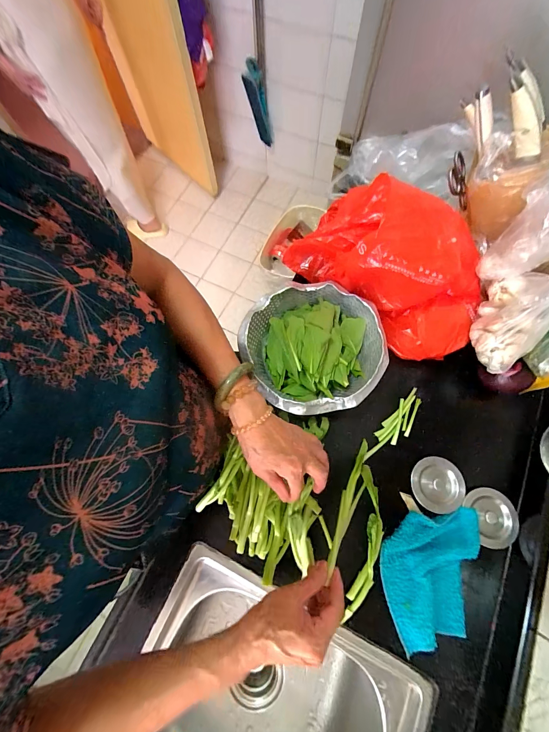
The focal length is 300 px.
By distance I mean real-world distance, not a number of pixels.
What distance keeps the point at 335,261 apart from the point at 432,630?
1.945 ft

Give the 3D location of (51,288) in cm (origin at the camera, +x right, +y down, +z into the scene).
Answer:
(-14.2, -5.0, 18.7)

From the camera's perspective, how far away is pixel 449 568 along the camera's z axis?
482 mm

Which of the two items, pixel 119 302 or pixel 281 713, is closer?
pixel 119 302

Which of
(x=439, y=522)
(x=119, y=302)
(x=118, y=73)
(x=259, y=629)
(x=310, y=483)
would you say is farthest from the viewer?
(x=118, y=73)

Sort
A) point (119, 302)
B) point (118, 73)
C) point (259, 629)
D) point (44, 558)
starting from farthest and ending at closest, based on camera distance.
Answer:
1. point (118, 73)
2. point (259, 629)
3. point (119, 302)
4. point (44, 558)

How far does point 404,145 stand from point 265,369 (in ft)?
1.64

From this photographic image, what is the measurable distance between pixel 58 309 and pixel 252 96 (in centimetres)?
193.4

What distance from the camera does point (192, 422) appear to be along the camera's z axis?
0.33m

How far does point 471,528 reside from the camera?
494 millimetres

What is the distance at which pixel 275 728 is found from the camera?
2.036ft

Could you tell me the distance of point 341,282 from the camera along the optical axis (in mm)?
535

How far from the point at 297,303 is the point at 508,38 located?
0.57 m

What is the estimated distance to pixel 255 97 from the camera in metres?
1.51

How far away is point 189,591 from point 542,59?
1.13 metres

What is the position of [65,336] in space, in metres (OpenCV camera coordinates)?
(-0.138, -0.020, 0.195)

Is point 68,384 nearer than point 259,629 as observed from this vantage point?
Yes

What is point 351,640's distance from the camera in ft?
1.57

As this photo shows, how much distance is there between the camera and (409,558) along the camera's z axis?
19.20 inches

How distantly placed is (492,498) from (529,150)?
542mm

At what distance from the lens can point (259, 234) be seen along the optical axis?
1.77 meters

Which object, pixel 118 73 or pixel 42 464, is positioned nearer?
pixel 42 464

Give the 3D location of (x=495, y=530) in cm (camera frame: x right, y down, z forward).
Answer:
(36.3, 26.7, 50.3)
